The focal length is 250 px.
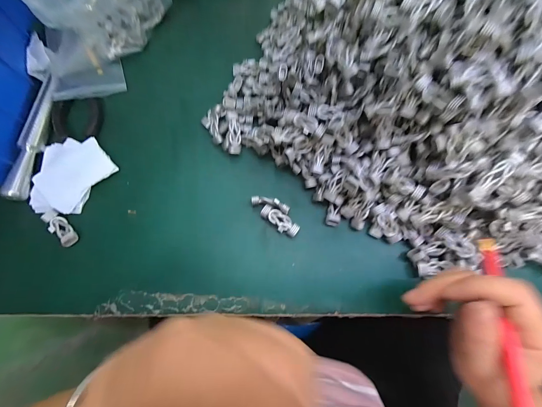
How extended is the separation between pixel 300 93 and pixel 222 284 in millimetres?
226

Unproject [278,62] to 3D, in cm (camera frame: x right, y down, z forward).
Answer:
(0.9, -17.2, 30.6)

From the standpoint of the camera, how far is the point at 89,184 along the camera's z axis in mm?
289

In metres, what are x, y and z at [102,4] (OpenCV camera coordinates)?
(-0.170, -0.200, 0.255)

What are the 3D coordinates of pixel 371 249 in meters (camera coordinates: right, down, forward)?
(0.111, 0.050, 0.278)

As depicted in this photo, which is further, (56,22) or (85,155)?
(85,155)

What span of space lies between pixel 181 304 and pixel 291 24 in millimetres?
346

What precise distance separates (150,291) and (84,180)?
0.148 metres

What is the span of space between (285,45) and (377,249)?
0.265 metres

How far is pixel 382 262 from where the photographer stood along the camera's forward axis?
0.276 meters

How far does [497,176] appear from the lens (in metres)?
0.221

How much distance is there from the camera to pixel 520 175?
225 mm

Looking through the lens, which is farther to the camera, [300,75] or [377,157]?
[300,75]

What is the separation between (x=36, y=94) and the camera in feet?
0.998

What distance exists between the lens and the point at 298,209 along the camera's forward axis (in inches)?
11.41

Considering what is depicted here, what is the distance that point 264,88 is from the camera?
31.3cm

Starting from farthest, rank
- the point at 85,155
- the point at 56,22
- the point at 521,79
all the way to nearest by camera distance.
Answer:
1. the point at 85,155
2. the point at 56,22
3. the point at 521,79

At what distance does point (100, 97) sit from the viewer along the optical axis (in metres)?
0.313

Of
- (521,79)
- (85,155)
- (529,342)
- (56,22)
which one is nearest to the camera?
(529,342)

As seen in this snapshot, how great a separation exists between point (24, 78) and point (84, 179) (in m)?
0.151

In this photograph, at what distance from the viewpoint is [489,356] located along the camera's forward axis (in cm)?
16.4

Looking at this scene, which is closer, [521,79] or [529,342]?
[529,342]

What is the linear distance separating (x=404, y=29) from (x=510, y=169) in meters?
0.154
